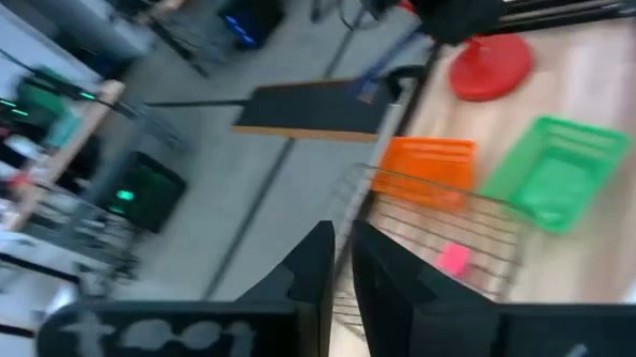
Any idea how far the spot at 133,244 is from the spot at 113,96?
(1) 1.22 metres
(2) 5.37 metres
(3) 0.58 metres
(4) 2.56 metres
(1) 1.22 metres
Any idea how far the spot at 56,235 is from the spot at 205,298?
(1) 0.93 metres
(2) 0.65 metres
(3) 0.45 metres
(4) 1.34 metres
(4) 1.34 metres
Any idea how far the spot at 355,58 is from the spot at 14,291?
(1) 3.42 metres
(2) 6.92 metres
(1) 3.42 metres
